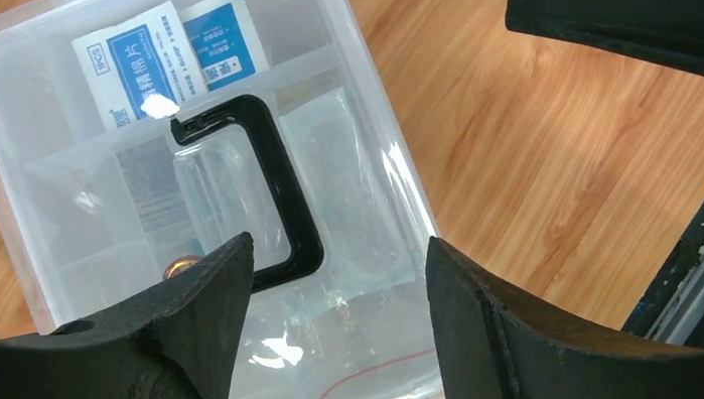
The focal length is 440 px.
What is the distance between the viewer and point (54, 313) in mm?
181

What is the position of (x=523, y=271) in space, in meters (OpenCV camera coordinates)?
(0.119, 0.050, 0.307)

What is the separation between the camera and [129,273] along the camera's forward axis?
0.630 ft

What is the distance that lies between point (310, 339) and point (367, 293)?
32 millimetres

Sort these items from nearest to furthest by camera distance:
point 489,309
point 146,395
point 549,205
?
point 146,395 → point 489,309 → point 549,205

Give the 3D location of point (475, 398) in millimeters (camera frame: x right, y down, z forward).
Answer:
(28, 44, 97)

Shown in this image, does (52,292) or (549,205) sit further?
(549,205)

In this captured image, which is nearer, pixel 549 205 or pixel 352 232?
pixel 352 232

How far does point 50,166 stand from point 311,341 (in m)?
0.138

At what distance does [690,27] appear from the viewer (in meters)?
0.097

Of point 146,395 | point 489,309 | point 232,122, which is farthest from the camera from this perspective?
point 232,122

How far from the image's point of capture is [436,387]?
0.591ft

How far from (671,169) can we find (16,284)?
47.4cm

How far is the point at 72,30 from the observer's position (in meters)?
0.189

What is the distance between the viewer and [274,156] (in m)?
0.175

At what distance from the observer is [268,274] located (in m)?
0.175

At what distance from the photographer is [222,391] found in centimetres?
11.2

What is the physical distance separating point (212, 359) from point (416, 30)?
10.65 inches

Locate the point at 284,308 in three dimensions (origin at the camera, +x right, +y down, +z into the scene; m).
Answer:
(-0.029, 0.047, 0.189)

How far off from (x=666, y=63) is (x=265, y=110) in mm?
132

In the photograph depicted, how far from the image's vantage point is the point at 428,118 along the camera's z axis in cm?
30.7

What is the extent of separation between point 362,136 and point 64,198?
0.439ft

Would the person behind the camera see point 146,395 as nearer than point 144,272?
Yes
